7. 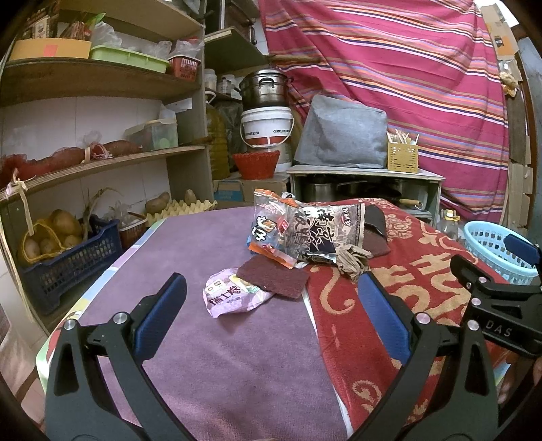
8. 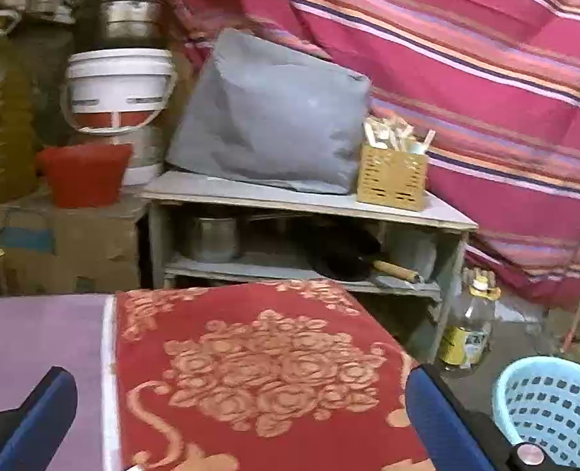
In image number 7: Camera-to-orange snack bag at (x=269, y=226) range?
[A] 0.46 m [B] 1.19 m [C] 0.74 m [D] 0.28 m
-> [D] 0.28 m
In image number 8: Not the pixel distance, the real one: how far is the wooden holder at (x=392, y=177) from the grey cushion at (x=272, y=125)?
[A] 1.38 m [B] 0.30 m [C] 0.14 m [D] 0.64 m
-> [B] 0.30 m
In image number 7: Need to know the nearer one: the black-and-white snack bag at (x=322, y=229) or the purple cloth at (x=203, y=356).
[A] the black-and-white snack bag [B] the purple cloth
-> [B] the purple cloth
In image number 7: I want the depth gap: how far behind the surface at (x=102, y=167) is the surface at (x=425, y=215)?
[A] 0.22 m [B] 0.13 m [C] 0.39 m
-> [C] 0.39 m
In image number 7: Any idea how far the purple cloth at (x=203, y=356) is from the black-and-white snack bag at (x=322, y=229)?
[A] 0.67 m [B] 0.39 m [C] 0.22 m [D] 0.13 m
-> [C] 0.22 m
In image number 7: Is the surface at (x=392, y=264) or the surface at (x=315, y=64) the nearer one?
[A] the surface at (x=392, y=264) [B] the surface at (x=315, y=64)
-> [A] the surface at (x=392, y=264)
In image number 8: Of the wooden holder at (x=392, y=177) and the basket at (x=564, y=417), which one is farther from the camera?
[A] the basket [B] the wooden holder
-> [B] the wooden holder
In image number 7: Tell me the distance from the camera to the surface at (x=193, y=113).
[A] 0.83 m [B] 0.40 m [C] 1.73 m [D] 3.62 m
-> [A] 0.83 m
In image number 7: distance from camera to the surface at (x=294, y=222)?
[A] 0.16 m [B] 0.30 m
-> [B] 0.30 m
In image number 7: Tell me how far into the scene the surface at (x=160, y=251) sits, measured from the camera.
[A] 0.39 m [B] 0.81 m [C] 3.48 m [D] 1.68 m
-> [A] 0.39 m
